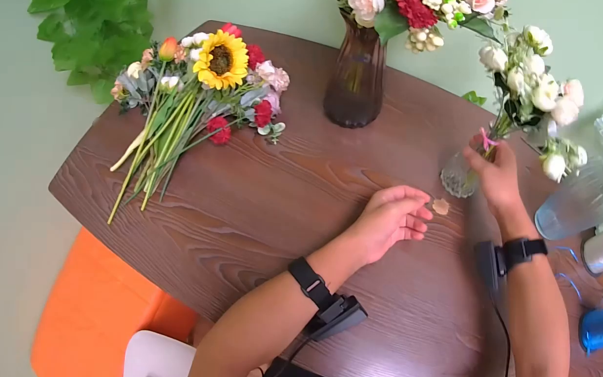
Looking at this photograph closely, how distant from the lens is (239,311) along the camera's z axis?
1.003ft

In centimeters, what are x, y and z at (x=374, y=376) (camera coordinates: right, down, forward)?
(8.3, 23.4, 31.3)

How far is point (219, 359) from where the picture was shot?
0.896 ft

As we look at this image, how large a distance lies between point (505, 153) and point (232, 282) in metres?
0.413

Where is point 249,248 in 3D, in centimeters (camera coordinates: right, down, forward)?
(-7.4, 8.1, 41.0)

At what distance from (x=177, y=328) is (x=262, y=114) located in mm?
625

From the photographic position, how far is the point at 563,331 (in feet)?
0.707

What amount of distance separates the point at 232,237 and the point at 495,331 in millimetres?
418

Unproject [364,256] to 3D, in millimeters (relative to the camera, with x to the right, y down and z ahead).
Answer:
(74, 81, 346)

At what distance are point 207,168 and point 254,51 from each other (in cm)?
19.9

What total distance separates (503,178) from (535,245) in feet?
0.332

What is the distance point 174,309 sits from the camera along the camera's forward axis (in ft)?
2.321

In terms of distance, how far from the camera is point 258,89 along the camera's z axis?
477mm

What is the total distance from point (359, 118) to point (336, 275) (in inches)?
10.87

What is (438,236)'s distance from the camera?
1.355 ft

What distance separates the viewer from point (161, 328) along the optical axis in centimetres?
69.3

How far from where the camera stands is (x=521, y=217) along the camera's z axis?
310 millimetres

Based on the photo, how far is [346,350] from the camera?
1.090 feet

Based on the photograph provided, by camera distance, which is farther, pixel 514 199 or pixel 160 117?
pixel 160 117
